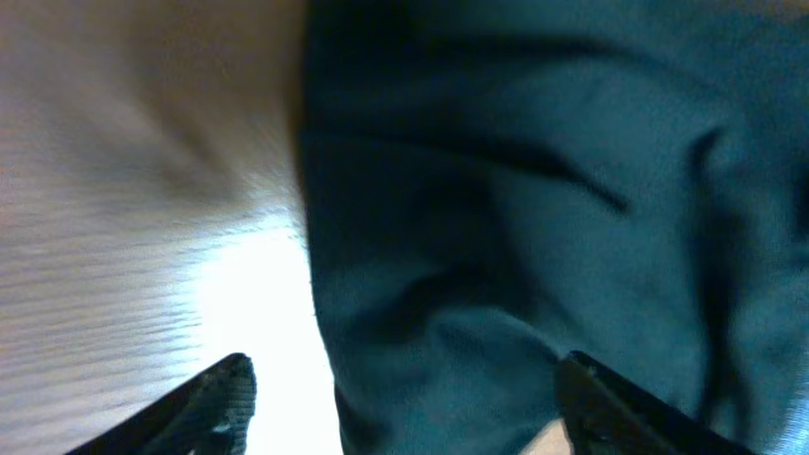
Robot, how far are your fingertips from the black garment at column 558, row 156? Reply in plain English.
Straight-line range from the fingertips to the black garment: 0.10 meters.

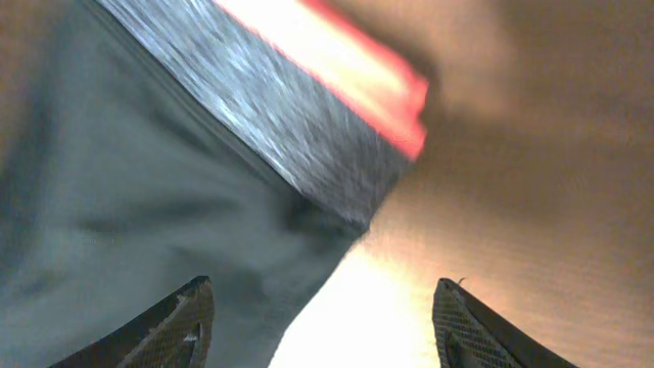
Robot, how far are your fingertips from the garment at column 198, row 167? Tell me briefly.
Straight-line range from the fingertips to the garment: 0.12 meters.

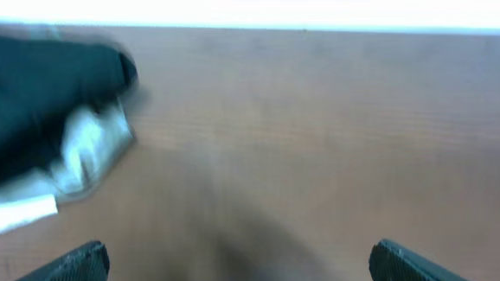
Robot, how far are your fingertips from the black garment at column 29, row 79? Reply in plain English.
Straight-line range from the fingertips to the black garment: 0.22 meters.

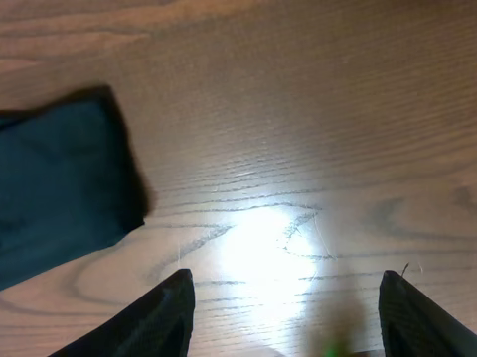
Robot, how far are your fingertips from the black garment at column 59, row 202? Reply in plain English.
Straight-line range from the fingertips to the black garment at column 59, row 202: 0.27 meters.

